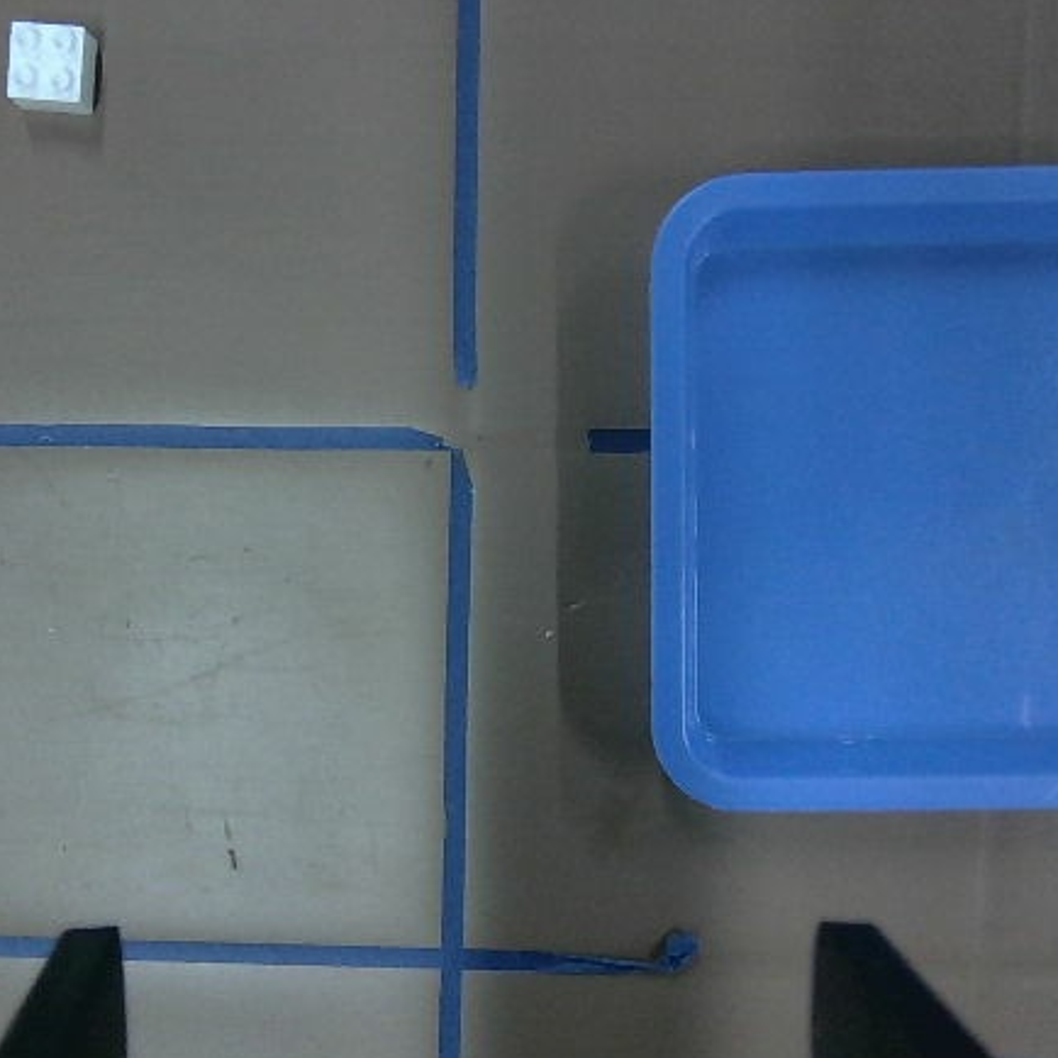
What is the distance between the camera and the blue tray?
49.3 cm from the camera.
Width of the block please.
Best guess: 3.6 cm.
